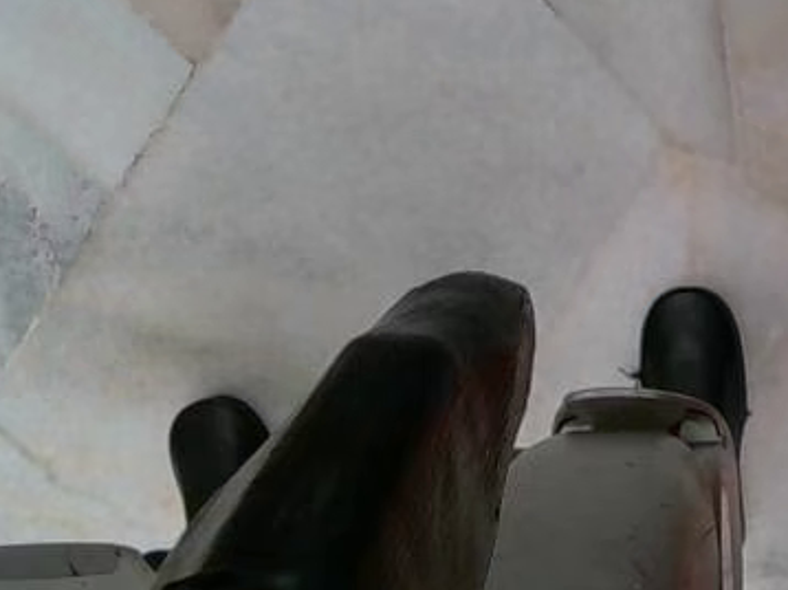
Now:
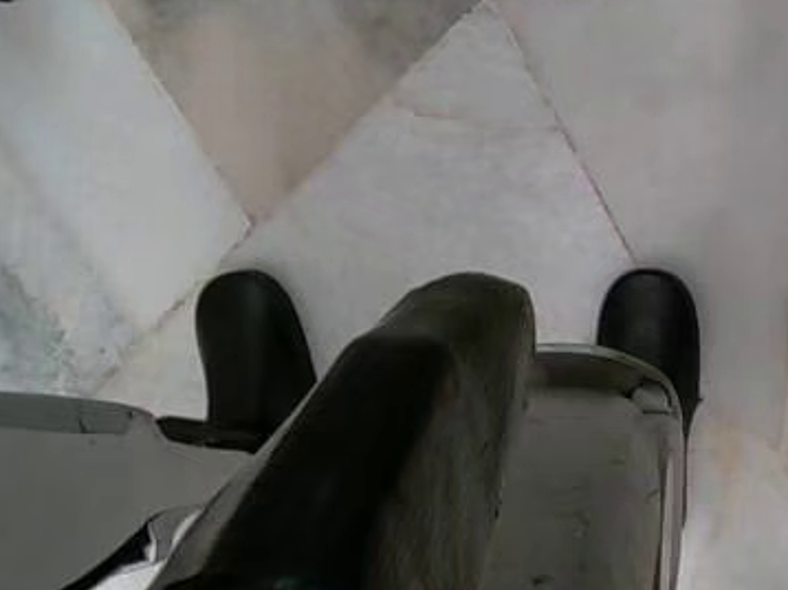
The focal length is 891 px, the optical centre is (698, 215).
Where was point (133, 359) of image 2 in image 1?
[105, 219]
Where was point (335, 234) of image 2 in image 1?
[273, 57]
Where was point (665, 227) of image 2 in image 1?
out of view
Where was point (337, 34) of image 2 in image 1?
out of view
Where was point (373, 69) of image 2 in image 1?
out of view
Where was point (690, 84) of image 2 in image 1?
out of view
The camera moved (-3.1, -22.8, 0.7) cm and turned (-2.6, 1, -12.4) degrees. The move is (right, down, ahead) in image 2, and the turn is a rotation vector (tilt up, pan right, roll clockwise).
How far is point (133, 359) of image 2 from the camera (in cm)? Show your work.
Same point in image 1: (105, 219)
Lens distortion: too large to triangulate
Depth ~ 64.5 cm
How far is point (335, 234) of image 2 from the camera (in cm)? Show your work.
Same point in image 1: (273, 57)
Lens distortion: small
With the camera's turn undone = (273, 57) rotated by (2.6, -1, 12.4) degrees = (298, -78)
Parallax in y = -78 - 234 = -312 px
Pixels from centre = -78 - 215 = -293 px
Depth = (focal length * move down - pixels from centre * move ahead) / parallax = (891 * (-22.8) - (-293) * 0.7) / (-312) = (-20314.8 - (-205.1)) / (-312) = -20109.7 / (-312) = 64.5 cm
